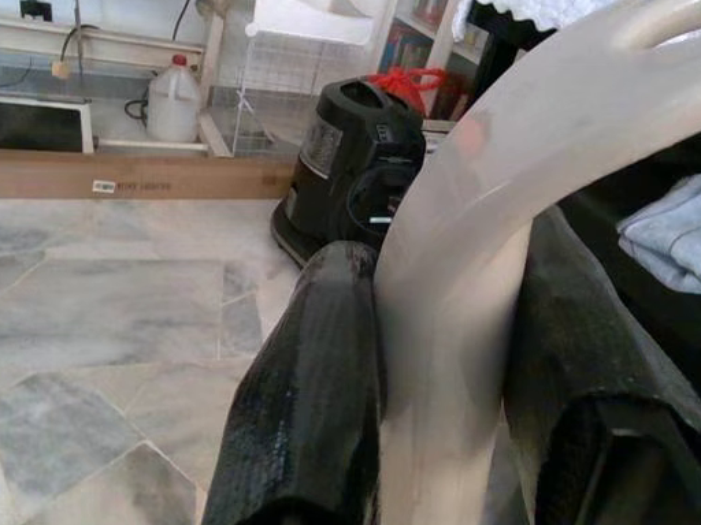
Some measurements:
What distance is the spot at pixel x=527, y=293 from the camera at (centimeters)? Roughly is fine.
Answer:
Roughly 7 cm.
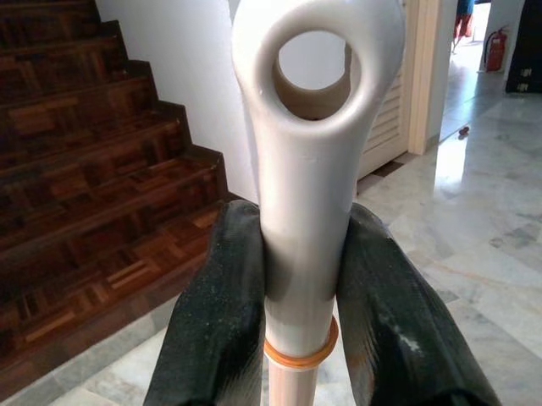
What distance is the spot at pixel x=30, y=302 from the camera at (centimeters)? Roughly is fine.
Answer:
Roughly 99 cm.
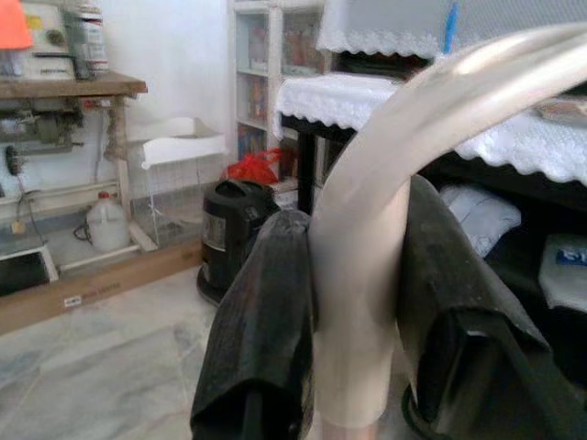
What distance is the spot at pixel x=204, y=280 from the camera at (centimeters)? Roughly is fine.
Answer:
Roughly 128 cm.
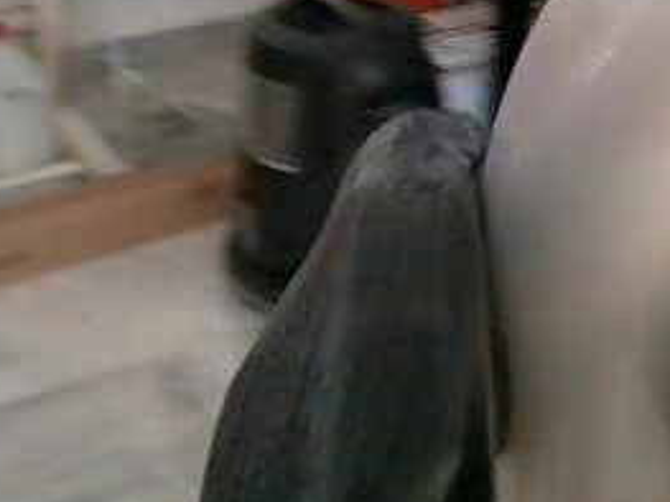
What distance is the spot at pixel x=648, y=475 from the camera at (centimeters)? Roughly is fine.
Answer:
Roughly 8 cm.
